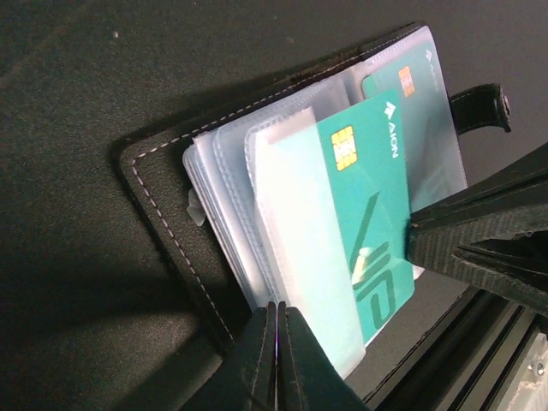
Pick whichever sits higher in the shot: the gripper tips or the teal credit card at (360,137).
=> the teal credit card at (360,137)
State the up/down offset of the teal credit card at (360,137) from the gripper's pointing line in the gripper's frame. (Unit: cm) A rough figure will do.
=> 5 up
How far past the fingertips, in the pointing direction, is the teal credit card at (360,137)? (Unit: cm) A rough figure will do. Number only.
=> 3
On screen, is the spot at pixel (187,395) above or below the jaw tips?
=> below
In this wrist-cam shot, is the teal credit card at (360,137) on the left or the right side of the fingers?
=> right
